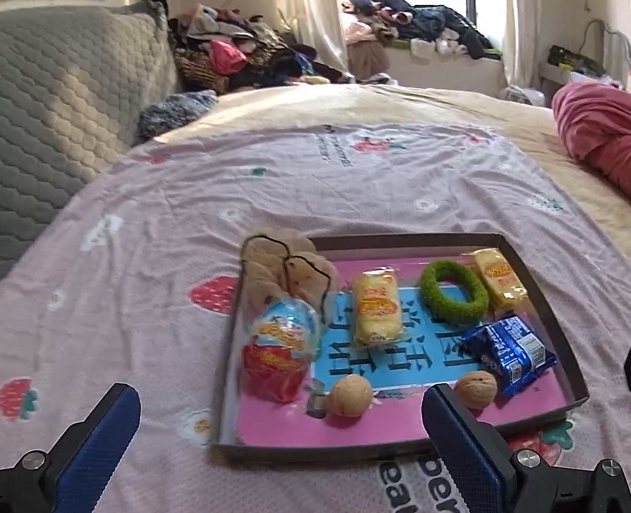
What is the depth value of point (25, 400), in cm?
Around 22.1 centimeters.
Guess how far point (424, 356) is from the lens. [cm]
Depth: 27.8 centimeters.
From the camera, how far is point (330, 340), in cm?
The camera is 29.8 centimeters from point (330, 340).
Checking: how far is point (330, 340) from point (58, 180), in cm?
I get 72.9 centimeters.
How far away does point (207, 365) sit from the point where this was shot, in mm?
Depth: 279 millimeters.
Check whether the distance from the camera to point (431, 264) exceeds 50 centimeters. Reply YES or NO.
NO
